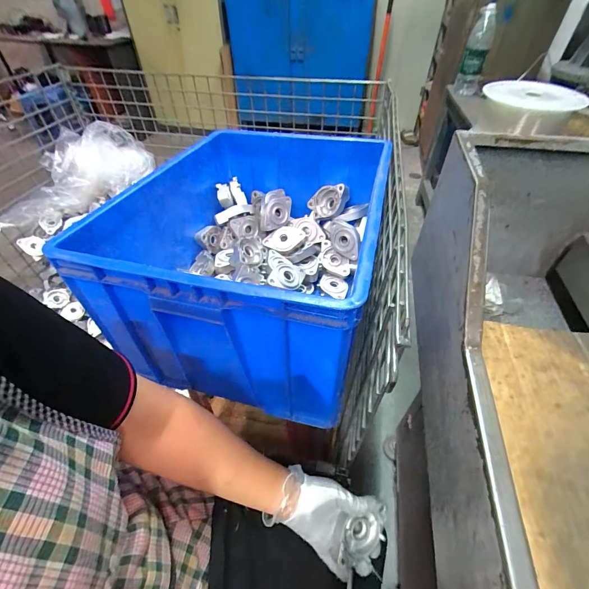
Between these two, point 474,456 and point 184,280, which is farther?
point 184,280

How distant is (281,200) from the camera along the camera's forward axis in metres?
0.752

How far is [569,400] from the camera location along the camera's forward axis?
30.8 centimetres

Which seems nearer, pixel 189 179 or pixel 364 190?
pixel 189 179

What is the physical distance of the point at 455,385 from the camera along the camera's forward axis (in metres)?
0.330

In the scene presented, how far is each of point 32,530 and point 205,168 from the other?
0.703 m

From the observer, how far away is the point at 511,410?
0.977 feet

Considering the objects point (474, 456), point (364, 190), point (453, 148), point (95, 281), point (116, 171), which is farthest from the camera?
point (116, 171)

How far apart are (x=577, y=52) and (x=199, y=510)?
194.1 centimetres

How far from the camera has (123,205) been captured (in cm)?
50.7

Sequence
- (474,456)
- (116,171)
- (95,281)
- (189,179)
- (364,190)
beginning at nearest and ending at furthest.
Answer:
(474,456), (95,281), (189,179), (364,190), (116,171)

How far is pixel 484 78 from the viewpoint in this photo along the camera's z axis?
1580 mm

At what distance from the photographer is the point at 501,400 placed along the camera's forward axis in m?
0.304

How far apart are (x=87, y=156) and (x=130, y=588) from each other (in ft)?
4.213

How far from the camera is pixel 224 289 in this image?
0.337m

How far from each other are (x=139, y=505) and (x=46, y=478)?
8.13 inches

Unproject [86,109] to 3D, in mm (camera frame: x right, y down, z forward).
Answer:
(-811, -723, 1230)

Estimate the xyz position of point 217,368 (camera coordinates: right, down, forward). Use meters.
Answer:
(-0.121, 0.116, 0.497)

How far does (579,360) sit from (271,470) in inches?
14.99

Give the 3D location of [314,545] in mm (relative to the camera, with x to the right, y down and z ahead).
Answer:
(29, 354, 445)

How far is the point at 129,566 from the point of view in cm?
29.9

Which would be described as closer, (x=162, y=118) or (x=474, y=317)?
(x=474, y=317)

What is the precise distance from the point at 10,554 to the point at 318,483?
0.363 metres
